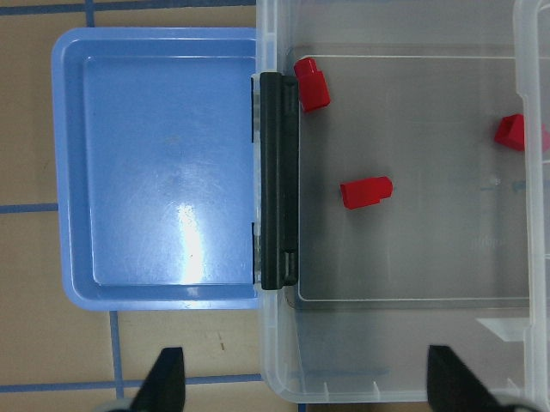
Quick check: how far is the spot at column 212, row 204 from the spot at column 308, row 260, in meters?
0.141 m
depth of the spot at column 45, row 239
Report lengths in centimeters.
50.2 cm
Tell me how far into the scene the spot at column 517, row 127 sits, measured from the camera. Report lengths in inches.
18.6 in
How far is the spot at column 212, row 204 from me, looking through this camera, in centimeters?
50.2 cm
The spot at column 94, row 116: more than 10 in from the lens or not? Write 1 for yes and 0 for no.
1
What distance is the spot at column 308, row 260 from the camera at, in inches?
20.0 in
